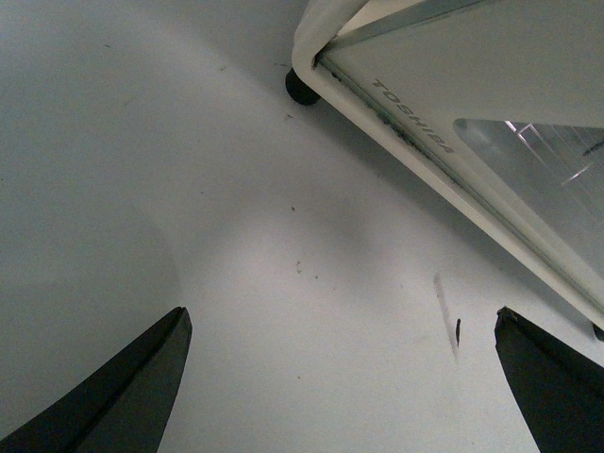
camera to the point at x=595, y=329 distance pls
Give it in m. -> 0.299 metres from the camera.
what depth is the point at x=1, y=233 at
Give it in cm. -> Estimated at 9.4 centimetres.
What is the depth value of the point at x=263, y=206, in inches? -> It's about 5.6 inches away.
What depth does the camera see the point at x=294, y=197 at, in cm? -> The camera is 15.4 centimetres from the point at x=294, y=197.
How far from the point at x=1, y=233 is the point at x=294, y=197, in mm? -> ~95 millimetres
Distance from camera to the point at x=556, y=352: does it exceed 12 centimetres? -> no
